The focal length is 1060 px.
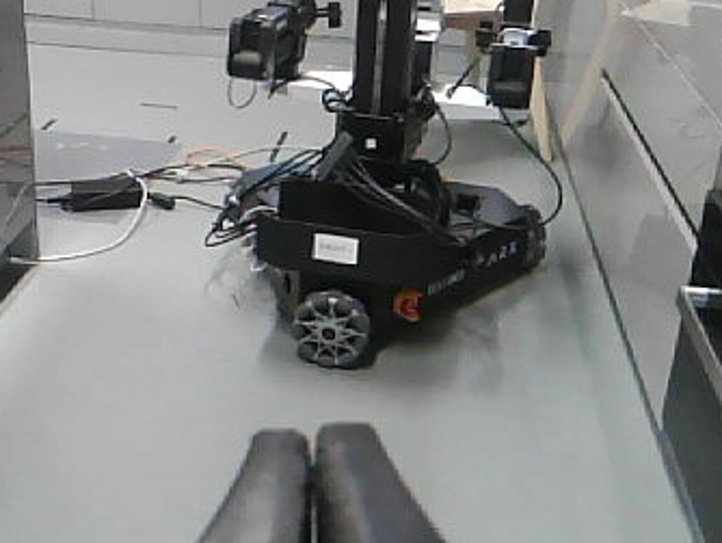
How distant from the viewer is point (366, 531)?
0.303 ft

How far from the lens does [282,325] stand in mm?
2105

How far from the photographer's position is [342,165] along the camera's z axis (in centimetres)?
200.5

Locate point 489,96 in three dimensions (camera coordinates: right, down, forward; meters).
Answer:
(0.241, -0.329, 2.005)

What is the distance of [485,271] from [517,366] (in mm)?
277

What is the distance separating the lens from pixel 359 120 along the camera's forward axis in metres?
2.096

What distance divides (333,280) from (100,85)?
6.299 feet

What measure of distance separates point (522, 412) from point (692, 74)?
653 mm

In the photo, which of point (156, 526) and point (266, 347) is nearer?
point (156, 526)

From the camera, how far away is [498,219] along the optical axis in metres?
2.310

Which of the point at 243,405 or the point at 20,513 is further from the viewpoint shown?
the point at 243,405

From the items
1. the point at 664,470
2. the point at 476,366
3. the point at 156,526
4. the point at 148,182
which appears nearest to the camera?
the point at 156,526

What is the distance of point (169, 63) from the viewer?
12.770 ft

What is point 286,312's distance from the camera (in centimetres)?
213.6

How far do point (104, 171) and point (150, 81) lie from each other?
0.924m

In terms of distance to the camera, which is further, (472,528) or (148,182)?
(148,182)

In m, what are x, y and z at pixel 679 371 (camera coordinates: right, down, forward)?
(0.459, 0.143, 1.578)

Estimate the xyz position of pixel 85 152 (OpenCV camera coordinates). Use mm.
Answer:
(-777, -335, 2968)

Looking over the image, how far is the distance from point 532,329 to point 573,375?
0.179m

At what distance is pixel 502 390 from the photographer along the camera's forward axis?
194.4 centimetres

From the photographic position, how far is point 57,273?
2.255 m

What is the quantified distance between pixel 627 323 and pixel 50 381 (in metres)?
1.046

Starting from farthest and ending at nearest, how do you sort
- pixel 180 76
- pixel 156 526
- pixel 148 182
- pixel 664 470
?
pixel 180 76 → pixel 148 182 → pixel 664 470 → pixel 156 526
